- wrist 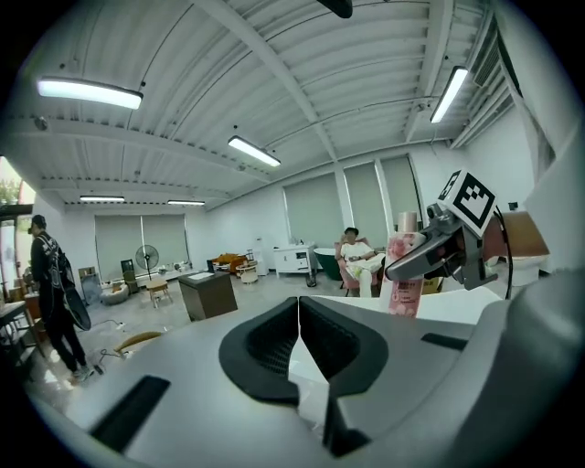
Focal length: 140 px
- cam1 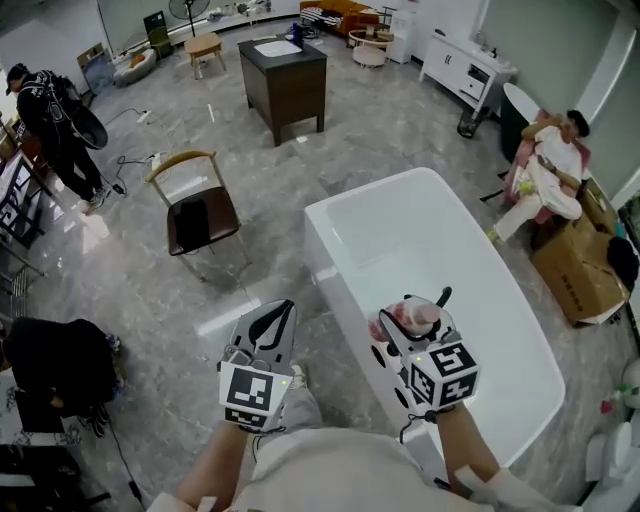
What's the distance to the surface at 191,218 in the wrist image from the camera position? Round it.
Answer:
I'd say 5.1 metres.
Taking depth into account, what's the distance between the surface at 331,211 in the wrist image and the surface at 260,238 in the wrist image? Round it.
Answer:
My estimate is 2.1 metres.
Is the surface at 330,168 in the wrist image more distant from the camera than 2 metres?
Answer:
Yes.
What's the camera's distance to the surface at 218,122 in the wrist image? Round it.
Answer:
Around 1.5 metres.
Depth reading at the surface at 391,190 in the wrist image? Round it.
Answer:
It's 2.8 metres away.
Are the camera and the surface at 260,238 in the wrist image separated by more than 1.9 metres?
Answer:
Yes.
